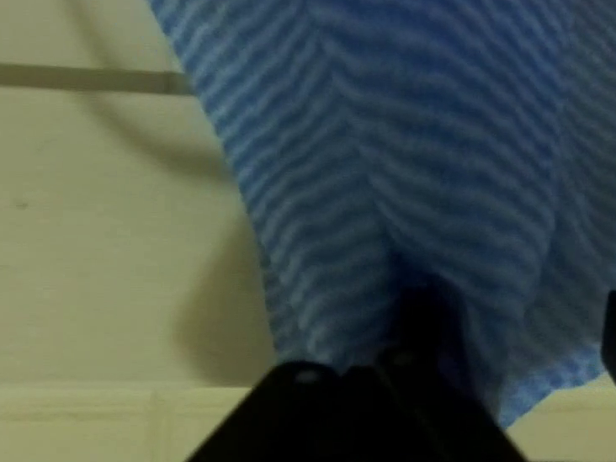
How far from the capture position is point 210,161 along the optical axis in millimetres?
203

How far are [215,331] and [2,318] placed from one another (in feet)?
0.199

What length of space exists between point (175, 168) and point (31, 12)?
8.2 centimetres

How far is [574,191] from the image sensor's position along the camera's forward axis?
0.526 feet

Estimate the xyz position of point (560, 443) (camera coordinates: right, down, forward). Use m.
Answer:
(0.087, 0.074, 0.202)

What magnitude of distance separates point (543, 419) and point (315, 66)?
142 millimetres

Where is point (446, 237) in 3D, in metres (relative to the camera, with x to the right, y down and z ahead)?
(0.032, 0.001, 0.140)

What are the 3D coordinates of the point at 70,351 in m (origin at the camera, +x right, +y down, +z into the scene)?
(-0.070, 0.036, 0.196)

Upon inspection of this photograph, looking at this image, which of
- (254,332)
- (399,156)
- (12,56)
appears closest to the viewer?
(399,156)

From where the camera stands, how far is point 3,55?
0.755 ft

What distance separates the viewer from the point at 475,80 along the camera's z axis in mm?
145

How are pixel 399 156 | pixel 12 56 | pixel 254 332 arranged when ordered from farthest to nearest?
pixel 12 56
pixel 254 332
pixel 399 156

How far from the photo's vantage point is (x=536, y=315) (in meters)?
0.153

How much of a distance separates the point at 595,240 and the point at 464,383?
5.7 cm

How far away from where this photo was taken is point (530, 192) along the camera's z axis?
0.143 m

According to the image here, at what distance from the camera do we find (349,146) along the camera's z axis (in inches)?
5.80

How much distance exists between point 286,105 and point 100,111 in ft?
0.260

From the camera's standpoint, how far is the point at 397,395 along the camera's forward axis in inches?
4.29

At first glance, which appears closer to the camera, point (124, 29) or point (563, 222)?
point (563, 222)

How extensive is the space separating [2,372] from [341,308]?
10.9cm

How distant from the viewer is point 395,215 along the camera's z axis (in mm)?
143

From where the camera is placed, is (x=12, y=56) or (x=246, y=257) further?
(x=12, y=56)
